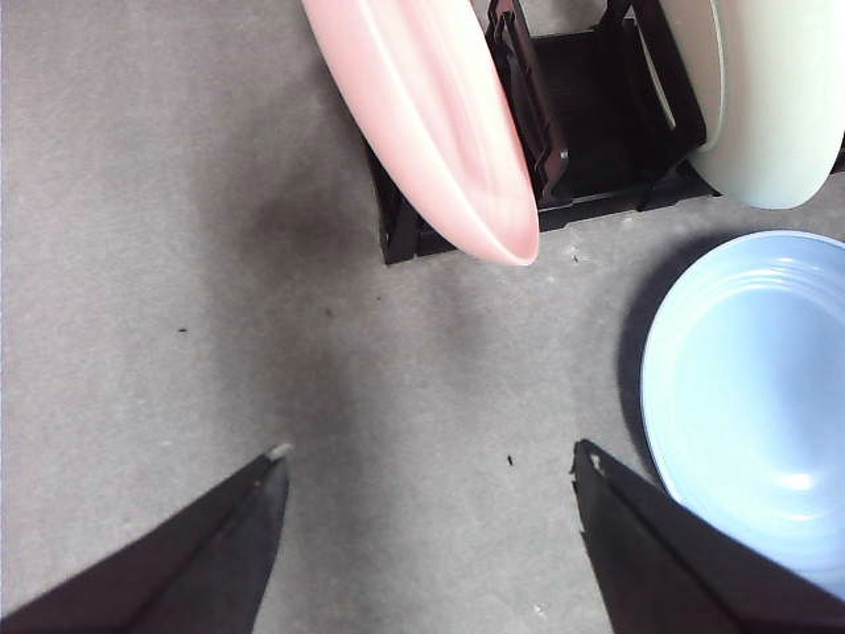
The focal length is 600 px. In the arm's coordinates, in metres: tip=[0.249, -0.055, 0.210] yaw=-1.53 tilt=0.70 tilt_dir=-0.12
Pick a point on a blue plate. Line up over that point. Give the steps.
Blue plate: pixel (753, 383)
Where the gripper would land: (387, 499)
Offset right in the picture ≈ 0.209 m
Offset up in the picture ≈ 0.063 m
Picture right, in the arm's axes = (cos(yaw), sin(yaw)) = (cos(-1.53), sin(-1.53)) = (0.041, -0.999)
Picture up, in the arm's axes = (-sin(yaw), cos(yaw)) = (0.999, 0.041)
Move = offset right × picture right + offset up × picture up = 0.209 × (0.041, -0.999) + 0.063 × (0.999, 0.041) = (0.072, -0.206) m
Target = tip + move = (0.249, -0.055) + (0.072, -0.206) = (0.321, -0.261) m
Distance to move = √(0.072² + (-0.206)²) = 0.218 m
Already lined up (within 0.02 m)? 0.218 ≥ 0.02, so no
